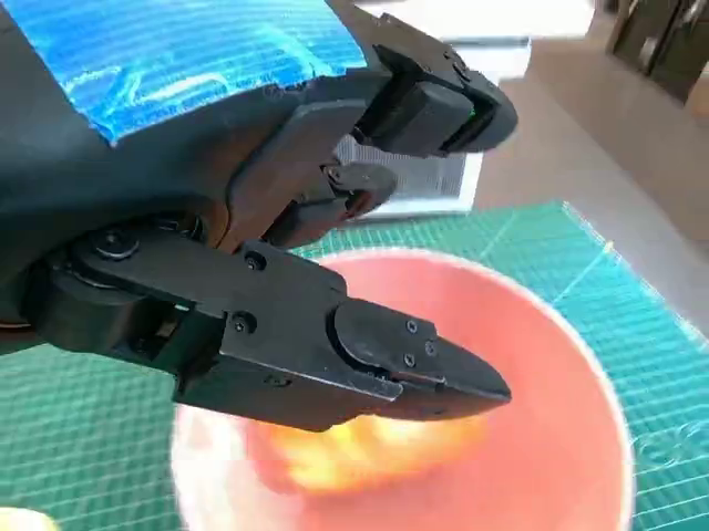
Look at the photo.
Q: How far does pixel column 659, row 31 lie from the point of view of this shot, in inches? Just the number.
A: 88.1
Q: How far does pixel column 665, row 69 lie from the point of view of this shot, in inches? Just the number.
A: 86.5
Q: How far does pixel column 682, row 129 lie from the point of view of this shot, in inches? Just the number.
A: 78.2
